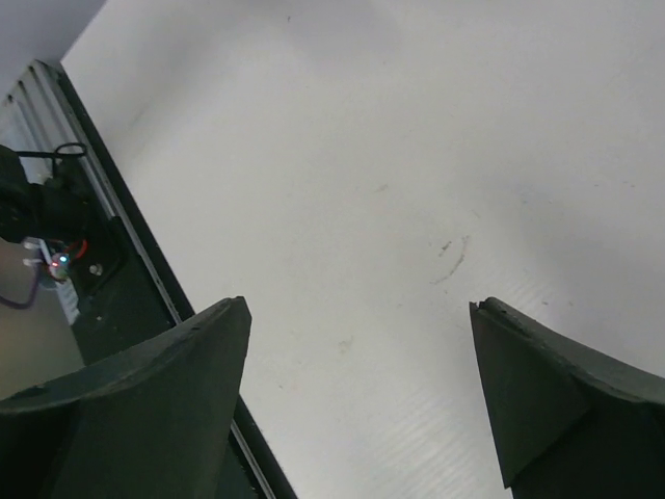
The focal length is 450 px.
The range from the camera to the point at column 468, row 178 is 36 cm.
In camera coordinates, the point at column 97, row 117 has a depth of 61 cm.
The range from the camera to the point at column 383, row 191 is 39 cm.
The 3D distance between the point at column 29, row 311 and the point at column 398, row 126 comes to 53 cm.
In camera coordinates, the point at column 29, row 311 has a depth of 60 cm.
